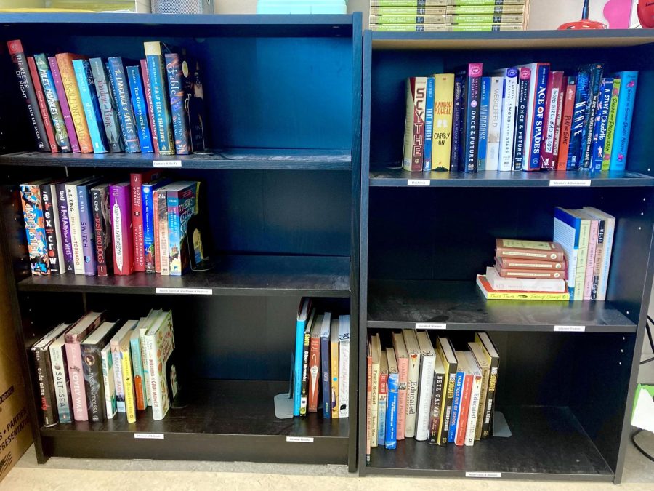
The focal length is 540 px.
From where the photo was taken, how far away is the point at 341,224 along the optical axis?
6.25ft

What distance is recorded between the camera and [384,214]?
1.87 m

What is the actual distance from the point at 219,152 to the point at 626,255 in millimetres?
1284

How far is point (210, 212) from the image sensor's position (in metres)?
1.92

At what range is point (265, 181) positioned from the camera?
1.88 metres

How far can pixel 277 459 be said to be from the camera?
1.79 metres

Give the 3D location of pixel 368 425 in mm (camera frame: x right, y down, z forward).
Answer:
(134, 580, 1726)

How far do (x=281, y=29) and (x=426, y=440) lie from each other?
1397mm

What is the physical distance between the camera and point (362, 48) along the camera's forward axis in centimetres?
142

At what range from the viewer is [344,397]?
5.83ft

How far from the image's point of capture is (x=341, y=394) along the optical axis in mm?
1773

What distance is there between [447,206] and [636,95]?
64 cm

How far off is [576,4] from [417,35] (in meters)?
0.69

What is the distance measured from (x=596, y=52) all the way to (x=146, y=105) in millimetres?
1401

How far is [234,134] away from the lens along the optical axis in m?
1.83

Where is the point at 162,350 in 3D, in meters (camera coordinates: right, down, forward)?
(-0.55, 0.35, 1.81)

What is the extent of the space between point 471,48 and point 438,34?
0.27m

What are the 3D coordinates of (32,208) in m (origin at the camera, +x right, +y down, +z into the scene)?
(-0.92, -0.12, 1.67)
